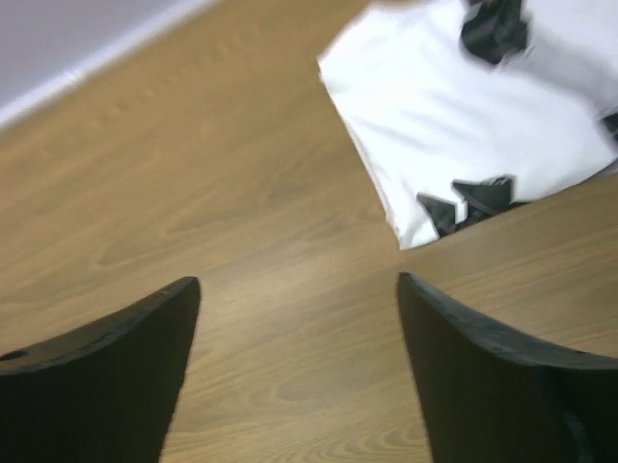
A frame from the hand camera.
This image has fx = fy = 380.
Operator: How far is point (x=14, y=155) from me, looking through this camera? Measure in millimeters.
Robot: Depth: 489 mm.
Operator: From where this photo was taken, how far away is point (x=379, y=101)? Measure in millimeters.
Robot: Roughly 347 mm from the viewpoint.
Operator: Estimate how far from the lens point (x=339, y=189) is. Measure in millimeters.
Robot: I'd estimate 372 mm.
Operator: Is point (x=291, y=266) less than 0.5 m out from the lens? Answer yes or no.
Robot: Yes
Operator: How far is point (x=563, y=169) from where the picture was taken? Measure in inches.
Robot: 11.6 in or so.
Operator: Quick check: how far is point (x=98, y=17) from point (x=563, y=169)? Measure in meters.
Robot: Looks like 0.507 m.
